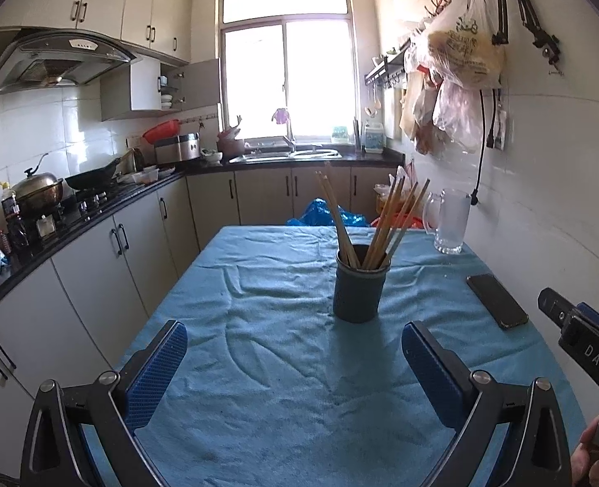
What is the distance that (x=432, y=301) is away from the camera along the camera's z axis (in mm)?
416

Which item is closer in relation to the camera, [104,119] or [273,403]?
[273,403]

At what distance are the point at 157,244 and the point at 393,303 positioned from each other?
4.285 ft

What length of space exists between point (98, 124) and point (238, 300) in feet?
5.630

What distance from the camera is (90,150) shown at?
116.1cm

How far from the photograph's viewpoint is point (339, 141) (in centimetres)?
196.0

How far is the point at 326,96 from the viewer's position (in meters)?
1.865

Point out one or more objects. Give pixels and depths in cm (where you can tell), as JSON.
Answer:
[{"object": "dark holder", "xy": [361, 287], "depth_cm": 35.0}, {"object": "bright window", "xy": [287, 61]}, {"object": "sink", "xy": [293, 155]}]

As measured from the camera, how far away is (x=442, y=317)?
375mm

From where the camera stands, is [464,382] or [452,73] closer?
[464,382]

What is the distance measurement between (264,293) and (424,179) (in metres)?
1.087

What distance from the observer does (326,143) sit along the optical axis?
1995mm

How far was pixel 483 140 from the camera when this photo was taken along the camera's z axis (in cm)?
60.2

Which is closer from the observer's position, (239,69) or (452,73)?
(452,73)

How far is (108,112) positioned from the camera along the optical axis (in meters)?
1.176

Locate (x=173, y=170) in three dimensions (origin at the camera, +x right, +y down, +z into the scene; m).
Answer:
(-0.816, -0.480, 1.468)

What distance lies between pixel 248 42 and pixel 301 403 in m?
2.445

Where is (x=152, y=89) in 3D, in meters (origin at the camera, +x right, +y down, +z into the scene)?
(-1.037, -1.103, 1.345)
